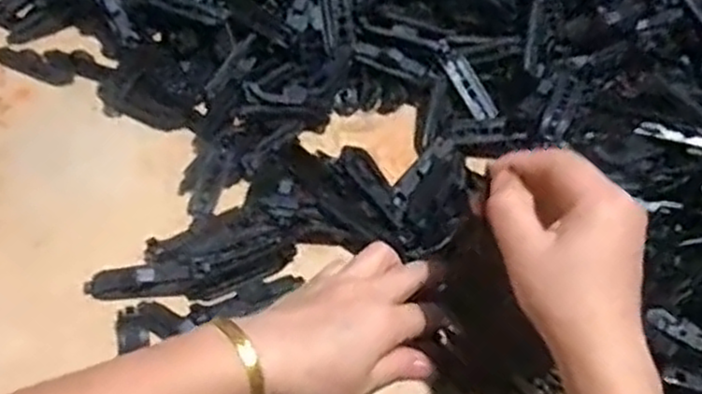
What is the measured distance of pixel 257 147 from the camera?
0.541 metres

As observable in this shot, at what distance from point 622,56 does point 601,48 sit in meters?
0.017

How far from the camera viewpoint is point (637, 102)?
1.680 ft

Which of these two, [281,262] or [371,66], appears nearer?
[281,262]

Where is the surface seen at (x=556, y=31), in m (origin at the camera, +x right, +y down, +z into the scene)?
(0.160, -0.128, 0.595)

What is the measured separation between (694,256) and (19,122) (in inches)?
18.81

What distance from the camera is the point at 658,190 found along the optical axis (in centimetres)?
46.6

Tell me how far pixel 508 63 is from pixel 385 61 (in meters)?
0.096

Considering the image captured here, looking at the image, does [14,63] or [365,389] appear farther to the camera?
[14,63]

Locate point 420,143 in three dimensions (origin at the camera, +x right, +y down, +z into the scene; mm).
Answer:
(52, -40, 571)

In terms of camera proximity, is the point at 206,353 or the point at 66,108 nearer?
the point at 206,353

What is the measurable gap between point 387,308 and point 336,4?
0.296m

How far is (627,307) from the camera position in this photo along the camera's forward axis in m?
0.335

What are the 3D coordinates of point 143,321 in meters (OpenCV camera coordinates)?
(-0.123, 0.074, 0.434)

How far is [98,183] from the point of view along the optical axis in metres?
0.517

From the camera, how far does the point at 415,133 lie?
0.590 meters

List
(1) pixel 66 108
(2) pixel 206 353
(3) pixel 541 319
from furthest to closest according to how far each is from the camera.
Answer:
1. (1) pixel 66 108
2. (2) pixel 206 353
3. (3) pixel 541 319

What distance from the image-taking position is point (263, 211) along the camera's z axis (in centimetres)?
50.2

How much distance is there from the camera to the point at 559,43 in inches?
23.35

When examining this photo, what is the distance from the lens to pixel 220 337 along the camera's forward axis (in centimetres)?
37.1

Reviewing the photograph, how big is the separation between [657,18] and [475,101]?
153mm

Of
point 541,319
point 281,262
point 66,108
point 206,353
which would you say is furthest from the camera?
point 66,108

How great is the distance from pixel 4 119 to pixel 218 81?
161mm
